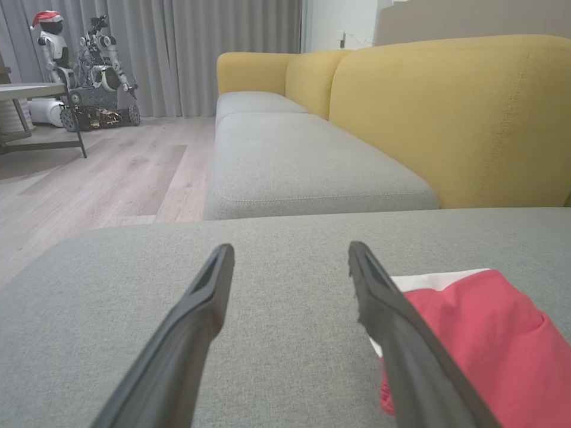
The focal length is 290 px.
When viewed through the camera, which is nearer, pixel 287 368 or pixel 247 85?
pixel 287 368

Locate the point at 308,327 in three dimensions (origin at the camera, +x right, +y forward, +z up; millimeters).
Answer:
(21, 259, -103)

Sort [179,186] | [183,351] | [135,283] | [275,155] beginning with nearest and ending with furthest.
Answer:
1. [183,351]
2. [135,283]
3. [275,155]
4. [179,186]

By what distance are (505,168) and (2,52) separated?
409.1 centimetres

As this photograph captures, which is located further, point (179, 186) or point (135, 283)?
point (179, 186)

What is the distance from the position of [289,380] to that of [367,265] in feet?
0.558

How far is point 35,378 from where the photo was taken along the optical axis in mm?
218

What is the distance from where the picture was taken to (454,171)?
0.713 m

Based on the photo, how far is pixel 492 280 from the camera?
0.766 ft

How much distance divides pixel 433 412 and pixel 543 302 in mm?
340

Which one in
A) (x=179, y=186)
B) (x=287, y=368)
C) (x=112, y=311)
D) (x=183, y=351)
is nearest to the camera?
(x=183, y=351)

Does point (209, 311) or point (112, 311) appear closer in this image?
point (209, 311)

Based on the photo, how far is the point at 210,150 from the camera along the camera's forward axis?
7.184 ft

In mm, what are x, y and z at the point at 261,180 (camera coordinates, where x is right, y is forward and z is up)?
(-55, 671, 77)

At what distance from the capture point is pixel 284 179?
26.51 inches

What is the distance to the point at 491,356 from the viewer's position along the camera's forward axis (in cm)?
18.5

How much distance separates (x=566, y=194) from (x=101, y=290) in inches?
39.33

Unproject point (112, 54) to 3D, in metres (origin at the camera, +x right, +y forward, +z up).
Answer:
(-1.657, 2.803, 1.535)

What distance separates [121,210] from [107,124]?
2.024 meters

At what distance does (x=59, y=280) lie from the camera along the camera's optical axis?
12.89 inches

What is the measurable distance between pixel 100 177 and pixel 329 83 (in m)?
1.388

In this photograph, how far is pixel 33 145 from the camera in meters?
1.974

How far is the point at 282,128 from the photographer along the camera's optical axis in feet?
3.708
